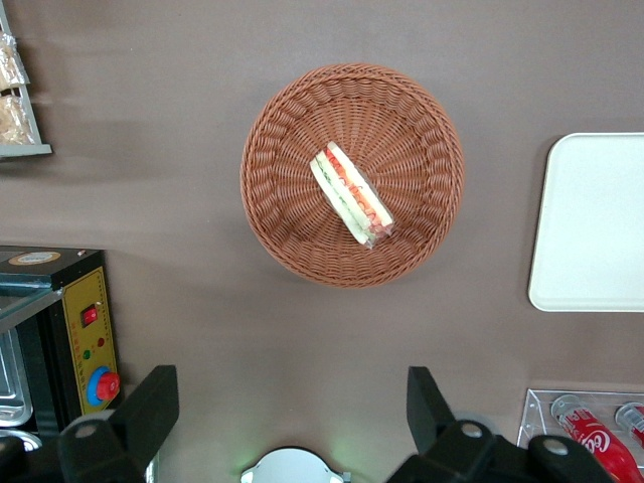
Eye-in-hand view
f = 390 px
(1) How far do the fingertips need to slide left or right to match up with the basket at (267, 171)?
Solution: Left by 66 millimetres.
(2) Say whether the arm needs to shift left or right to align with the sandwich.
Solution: Right.
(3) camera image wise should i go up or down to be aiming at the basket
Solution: Up.
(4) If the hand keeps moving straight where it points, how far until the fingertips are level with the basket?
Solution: 401 millimetres.
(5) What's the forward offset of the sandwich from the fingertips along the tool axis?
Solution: 331 millimetres.
